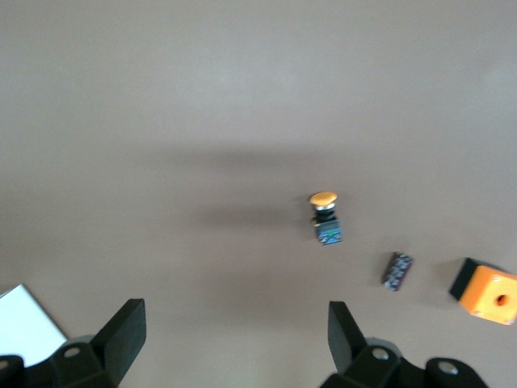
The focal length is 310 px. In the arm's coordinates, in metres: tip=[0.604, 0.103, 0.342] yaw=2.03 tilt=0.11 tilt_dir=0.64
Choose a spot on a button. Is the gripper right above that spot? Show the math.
Button: pixel (325, 216)
Where the gripper would land: (246, 183)
Error right in the picture ≈ 0.123 m
Error up in the picture ≈ -0.051 m
Picture right, in the arm's axes = (cos(yaw), sin(yaw)) = (cos(2.03), sin(2.03)) = (-0.443, 0.896)
Picture up, in the arm's axes = (-sin(yaw), cos(yaw)) = (-0.896, -0.443)
Move = error right * picture right + error up * picture up = 0.123 * (-0.443, 0.896) + (-0.051) * (-0.896, -0.443) = (-0.009, 0.133) m
New position = tip + move = (0.604, 0.103) + (-0.009, 0.133) = (0.595, 0.236) m
Distance to move = sqrt((-0.009)^2 + 0.133^2) = 0.133 m
Lined up (within 0.02 m)? 0.133 >= 0.02, so no
